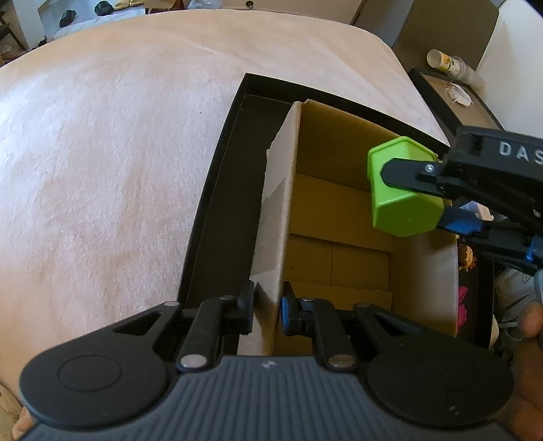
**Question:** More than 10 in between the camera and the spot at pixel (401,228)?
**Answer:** No.

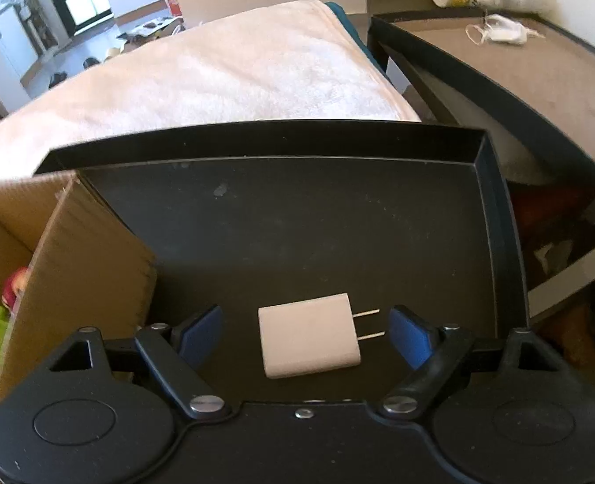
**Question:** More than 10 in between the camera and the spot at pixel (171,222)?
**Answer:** No.

